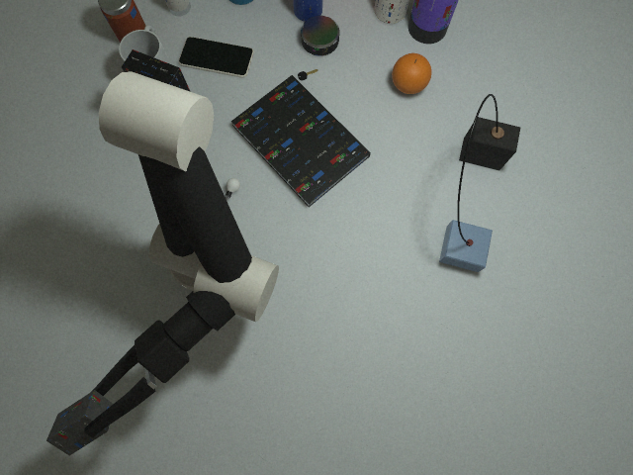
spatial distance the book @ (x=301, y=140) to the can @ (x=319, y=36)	244 millimetres.
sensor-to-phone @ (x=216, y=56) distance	1045 millimetres.
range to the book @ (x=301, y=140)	977 millimetres.
